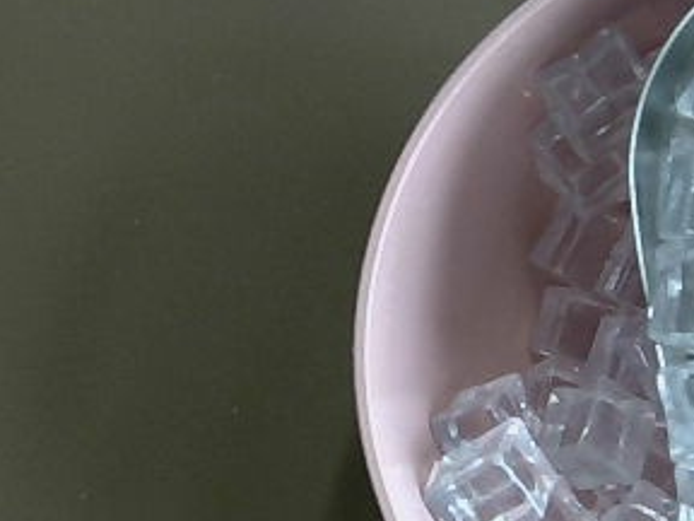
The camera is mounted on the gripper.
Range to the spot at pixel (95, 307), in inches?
14.1in
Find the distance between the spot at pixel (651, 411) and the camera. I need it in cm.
27.2cm
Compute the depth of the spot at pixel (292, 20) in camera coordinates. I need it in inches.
14.2in
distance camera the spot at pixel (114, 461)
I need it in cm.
35.0cm
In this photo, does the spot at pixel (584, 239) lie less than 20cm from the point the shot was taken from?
no
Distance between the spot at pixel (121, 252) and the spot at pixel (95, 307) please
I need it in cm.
1.9cm
